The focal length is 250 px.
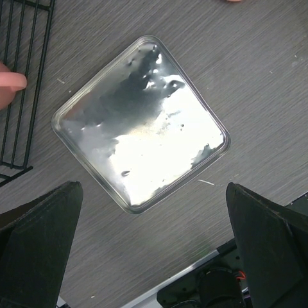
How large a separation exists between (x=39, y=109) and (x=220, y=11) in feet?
0.877

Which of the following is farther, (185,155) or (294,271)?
(185,155)

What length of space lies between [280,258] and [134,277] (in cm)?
37.0

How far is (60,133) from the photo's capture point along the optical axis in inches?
13.87

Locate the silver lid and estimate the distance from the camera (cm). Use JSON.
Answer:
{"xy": [142, 125], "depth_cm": 34.4}

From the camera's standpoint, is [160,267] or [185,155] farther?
[160,267]

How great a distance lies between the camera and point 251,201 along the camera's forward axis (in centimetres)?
11.1

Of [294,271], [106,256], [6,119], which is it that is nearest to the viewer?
[294,271]

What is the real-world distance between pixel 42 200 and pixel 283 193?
345 millimetres

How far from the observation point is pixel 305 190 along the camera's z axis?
355mm

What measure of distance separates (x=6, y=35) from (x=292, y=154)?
1.344 ft

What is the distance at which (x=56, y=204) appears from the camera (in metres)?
0.112

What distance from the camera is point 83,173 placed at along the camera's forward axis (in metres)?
0.366

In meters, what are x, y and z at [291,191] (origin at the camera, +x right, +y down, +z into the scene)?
(0.198, 0.053, 0.357)

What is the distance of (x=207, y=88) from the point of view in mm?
328

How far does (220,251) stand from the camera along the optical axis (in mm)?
387

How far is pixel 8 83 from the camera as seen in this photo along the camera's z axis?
0.242 meters

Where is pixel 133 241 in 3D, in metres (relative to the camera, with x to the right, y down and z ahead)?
(-0.031, 0.136, 0.390)
